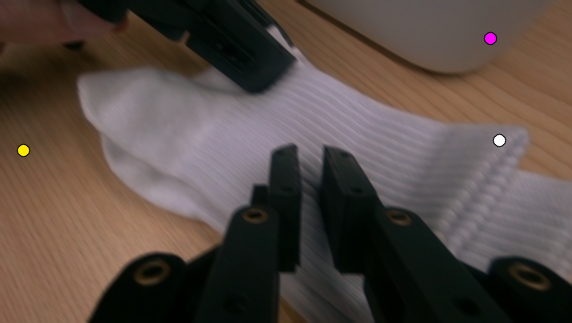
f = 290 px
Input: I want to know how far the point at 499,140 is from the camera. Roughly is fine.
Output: 0.10 metres
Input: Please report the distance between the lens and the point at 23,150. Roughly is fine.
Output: 0.13 metres
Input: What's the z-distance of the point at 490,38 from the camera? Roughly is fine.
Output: 0.12 metres
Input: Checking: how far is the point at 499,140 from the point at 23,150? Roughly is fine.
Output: 0.19 metres
